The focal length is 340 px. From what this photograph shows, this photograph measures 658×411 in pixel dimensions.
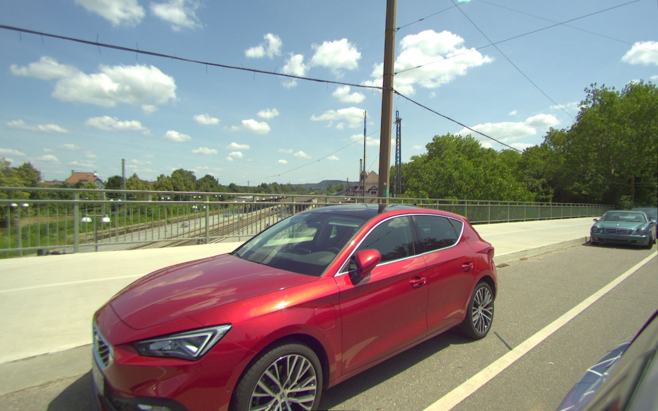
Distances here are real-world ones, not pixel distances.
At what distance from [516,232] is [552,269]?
6315 millimetres

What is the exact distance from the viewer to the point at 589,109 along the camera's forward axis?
40621mm

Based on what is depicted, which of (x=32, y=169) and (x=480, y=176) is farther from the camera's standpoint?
(x=32, y=169)

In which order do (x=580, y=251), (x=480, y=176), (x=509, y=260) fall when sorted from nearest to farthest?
(x=509, y=260)
(x=580, y=251)
(x=480, y=176)

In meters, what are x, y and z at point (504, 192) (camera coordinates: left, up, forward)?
(-12.95, 0.61, 24.43)

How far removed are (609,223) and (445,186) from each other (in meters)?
13.0

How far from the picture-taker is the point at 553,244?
1111cm

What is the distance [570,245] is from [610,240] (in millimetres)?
1806

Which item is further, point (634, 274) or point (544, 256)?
point (544, 256)

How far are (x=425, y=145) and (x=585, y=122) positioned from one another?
33.5 metres

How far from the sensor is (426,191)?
86.1ft

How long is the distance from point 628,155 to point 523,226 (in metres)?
34.0

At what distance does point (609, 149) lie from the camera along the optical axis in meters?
45.5

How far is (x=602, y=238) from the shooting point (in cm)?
1274

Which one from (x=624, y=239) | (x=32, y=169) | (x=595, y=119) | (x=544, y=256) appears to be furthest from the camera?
(x=32, y=169)

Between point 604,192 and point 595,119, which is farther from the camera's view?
point 595,119

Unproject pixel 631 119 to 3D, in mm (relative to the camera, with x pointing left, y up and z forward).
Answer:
(-37710, 9685, 41802)

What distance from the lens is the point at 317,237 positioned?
4220mm

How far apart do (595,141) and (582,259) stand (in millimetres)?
44681

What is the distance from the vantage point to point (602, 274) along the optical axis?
730 cm

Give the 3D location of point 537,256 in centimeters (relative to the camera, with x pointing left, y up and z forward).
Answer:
(-612, -151, 979)

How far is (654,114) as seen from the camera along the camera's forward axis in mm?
36817

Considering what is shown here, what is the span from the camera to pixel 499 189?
2477cm
